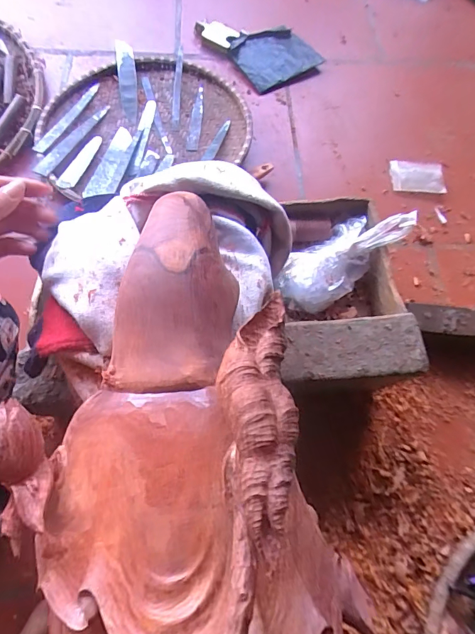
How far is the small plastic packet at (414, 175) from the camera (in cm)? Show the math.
Edges: (389, 175), (444, 179)
Actual span ~ 8.8 cm
Span in pixels = sqrt((444 - 389)**2 + (179 - 175)**2) = 55 px
Focal length ~ 390 px
Distance from the camera = focal length * actual span / span in pixels = 390 * 8.8 / 55 = 62.4 cm
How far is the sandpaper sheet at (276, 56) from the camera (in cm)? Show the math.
Edges: (228, 52), (324, 61)
Actual span ~ 18.1 cm
Span in pixels = sqrt((324 - 228)**2 + (61 - 52)**2) = 96 px
Distance from the camera = focal length * actual span / span in pixels = 390 * 18.1 / 96 = 73.5 cm
